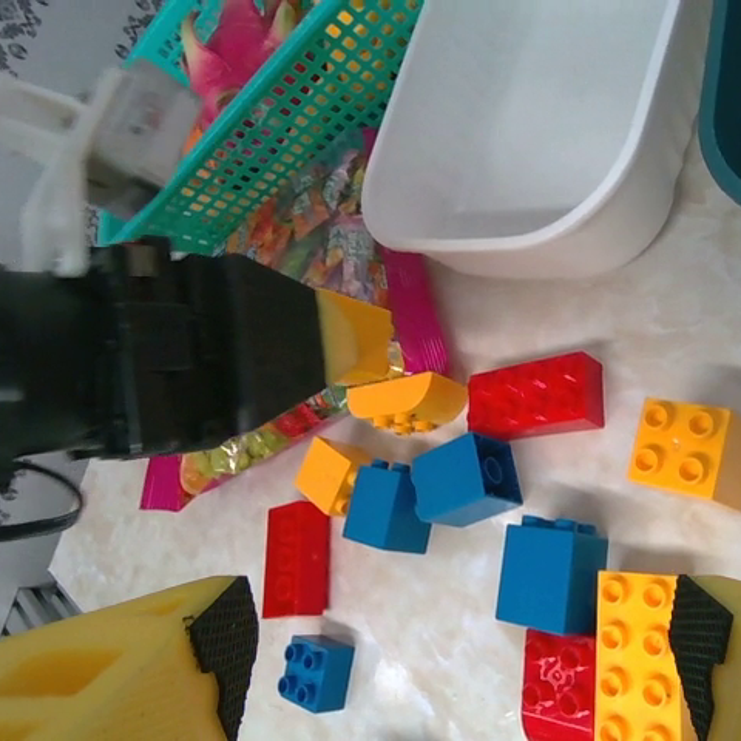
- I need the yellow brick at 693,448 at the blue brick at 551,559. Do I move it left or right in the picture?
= left
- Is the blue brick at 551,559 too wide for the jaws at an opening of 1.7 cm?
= yes
